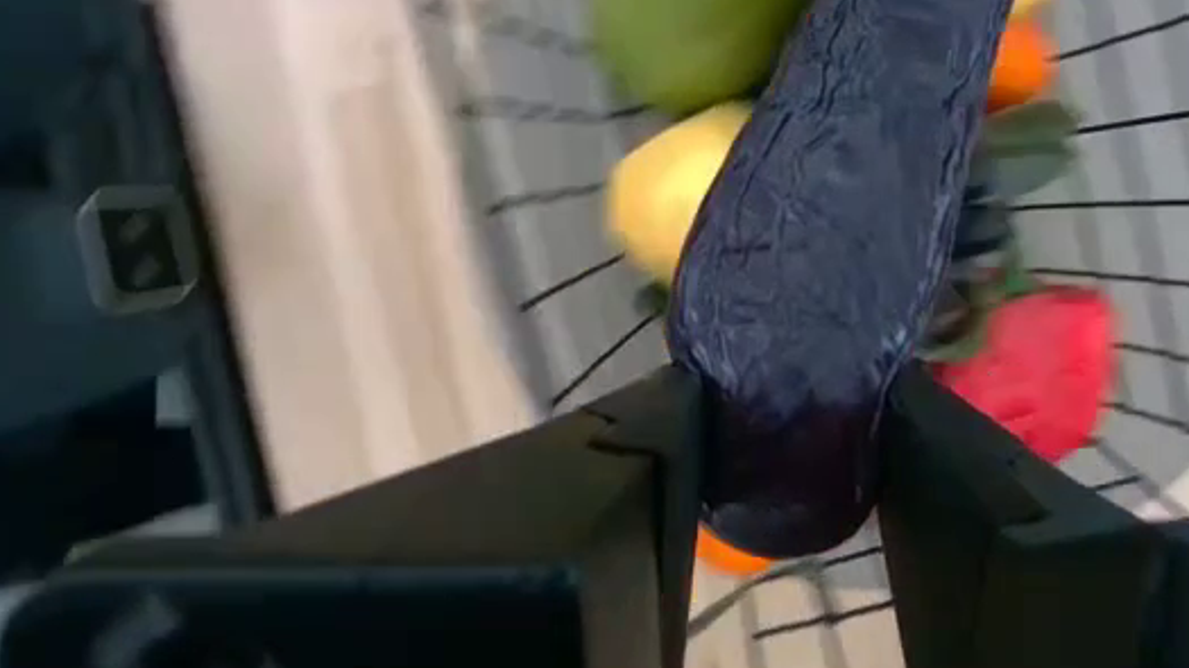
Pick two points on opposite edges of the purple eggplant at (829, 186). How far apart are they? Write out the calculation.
True span: about 3.3 cm
Edges: (730, 154), (956, 228)
Apparent span = sqrt((956 - 730)^2 + (228 - 154)^2) = 238 px
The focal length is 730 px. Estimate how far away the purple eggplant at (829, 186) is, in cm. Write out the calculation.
Distance from the camera = focal length * true span / apparent span = 730 * 3.3 / 238 = 10.1 cm
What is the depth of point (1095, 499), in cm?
6.7
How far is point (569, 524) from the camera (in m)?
0.046
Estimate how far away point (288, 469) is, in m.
0.341
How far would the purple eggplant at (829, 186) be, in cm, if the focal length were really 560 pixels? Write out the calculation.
Distance from the camera = focal length * true span / apparent span = 560 * 3.3 / 238 = 7.8 cm
